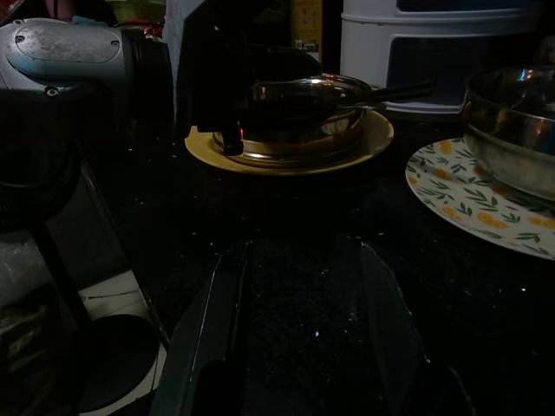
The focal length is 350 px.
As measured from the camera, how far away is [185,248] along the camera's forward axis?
23.9 centimetres

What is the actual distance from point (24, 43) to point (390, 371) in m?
0.210

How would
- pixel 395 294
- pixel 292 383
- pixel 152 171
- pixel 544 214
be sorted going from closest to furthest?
pixel 395 294, pixel 292 383, pixel 544 214, pixel 152 171

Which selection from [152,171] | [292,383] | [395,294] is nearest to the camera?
[395,294]

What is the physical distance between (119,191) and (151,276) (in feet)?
0.416

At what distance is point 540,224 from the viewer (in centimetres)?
23.3

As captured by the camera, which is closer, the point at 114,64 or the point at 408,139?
the point at 114,64

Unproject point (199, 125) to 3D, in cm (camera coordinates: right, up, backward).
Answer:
(-4.9, 4.7, -22.0)

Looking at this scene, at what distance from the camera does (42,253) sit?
84.1 cm

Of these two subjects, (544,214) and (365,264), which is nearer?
(365,264)

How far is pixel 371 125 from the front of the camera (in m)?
0.383

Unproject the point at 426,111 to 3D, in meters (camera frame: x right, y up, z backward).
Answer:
(0.181, 0.106, -0.421)

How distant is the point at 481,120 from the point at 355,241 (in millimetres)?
126

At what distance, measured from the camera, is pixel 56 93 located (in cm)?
17.3

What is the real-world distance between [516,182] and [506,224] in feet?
0.104

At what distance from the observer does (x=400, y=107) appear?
0.429 meters

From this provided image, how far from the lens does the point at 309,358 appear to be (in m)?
0.164

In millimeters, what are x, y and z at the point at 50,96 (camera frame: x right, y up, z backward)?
(-112, 50, -172)

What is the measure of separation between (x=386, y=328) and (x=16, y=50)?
204 mm

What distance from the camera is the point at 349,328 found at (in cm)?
17.7

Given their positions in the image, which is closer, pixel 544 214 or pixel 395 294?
pixel 395 294

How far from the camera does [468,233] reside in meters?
0.233

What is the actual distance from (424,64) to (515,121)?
207 millimetres
